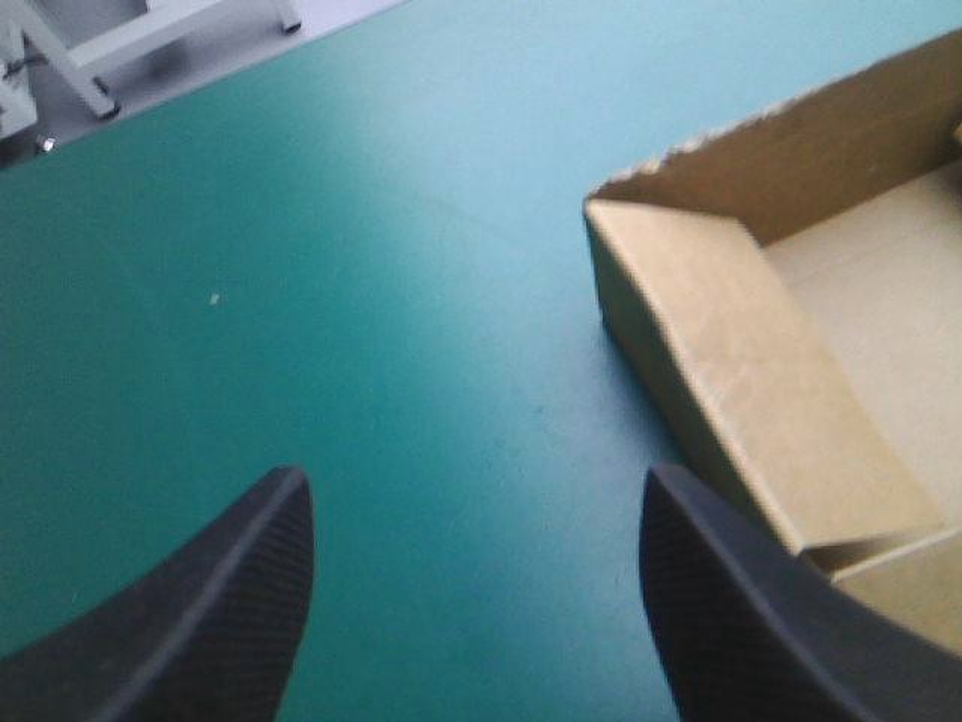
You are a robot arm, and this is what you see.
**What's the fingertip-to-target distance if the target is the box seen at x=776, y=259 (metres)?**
0.361

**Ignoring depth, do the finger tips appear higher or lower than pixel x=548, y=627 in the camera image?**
higher

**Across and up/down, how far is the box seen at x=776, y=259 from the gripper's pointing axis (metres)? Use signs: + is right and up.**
(0.174, -0.046)

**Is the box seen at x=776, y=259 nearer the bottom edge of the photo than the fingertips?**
no

